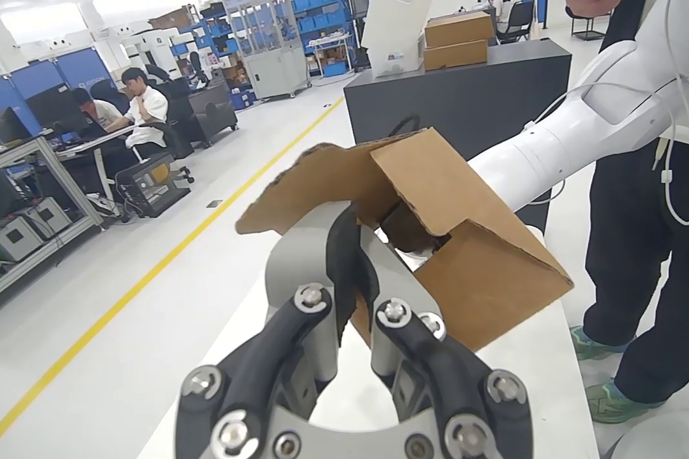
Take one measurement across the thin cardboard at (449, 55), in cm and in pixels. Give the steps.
Physical size ~ 20.5 cm
Edge pixels: (424, 60), (487, 50)
Size in pixels = sqrt((487 - 424)**2 + (60 - 50)**2) = 64 px
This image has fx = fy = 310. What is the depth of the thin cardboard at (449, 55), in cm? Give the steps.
Depth = focal length * physical size / size in pixels = 310 * 20.5 / 64 = 99.3 cm
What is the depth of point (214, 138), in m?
4.46
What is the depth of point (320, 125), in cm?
391.5
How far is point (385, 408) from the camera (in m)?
0.42
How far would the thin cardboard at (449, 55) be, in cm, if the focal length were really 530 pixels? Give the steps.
Depth = focal length * physical size / size in pixels = 530 * 20.5 / 64 = 169.8 cm
